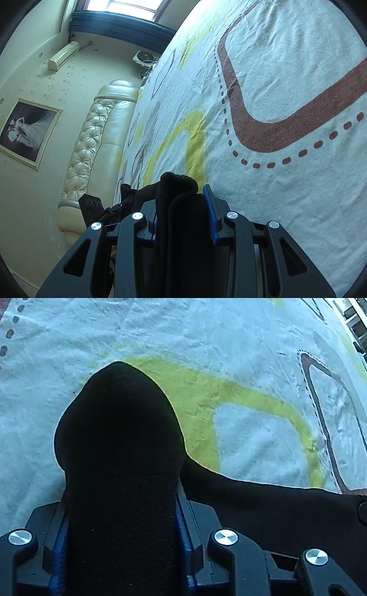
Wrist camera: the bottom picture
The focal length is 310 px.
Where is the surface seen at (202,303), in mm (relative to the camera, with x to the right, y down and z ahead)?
(22, -136, 271)

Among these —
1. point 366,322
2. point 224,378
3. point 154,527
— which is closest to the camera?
point 154,527

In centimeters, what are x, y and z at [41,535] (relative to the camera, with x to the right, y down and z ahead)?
(-3.6, 2.5, 7.2)

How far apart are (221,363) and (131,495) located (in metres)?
0.185

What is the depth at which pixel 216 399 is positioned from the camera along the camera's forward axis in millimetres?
218

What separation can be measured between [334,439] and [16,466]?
1.215 feet

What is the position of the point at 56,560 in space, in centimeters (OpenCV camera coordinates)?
(-2.9, 2.9, 6.7)

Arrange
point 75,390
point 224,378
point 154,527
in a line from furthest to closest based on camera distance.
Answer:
point 224,378 → point 75,390 → point 154,527

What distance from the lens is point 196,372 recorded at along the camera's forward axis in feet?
0.706

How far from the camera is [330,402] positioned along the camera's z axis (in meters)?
0.415

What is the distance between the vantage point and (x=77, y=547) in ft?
0.250

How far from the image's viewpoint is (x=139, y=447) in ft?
0.303

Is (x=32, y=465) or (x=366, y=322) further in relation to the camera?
(x=366, y=322)

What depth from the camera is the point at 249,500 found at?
178 mm

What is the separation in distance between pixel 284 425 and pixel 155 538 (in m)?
0.226

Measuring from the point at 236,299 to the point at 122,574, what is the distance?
1.128ft

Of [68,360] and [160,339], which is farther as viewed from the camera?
[160,339]

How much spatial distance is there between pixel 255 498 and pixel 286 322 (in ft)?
1.169

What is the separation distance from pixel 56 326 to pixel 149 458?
0.106 meters

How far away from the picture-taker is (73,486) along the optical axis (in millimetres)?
88

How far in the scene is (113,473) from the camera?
87 millimetres

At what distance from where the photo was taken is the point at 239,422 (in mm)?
226

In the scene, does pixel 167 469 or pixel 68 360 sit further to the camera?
pixel 68 360
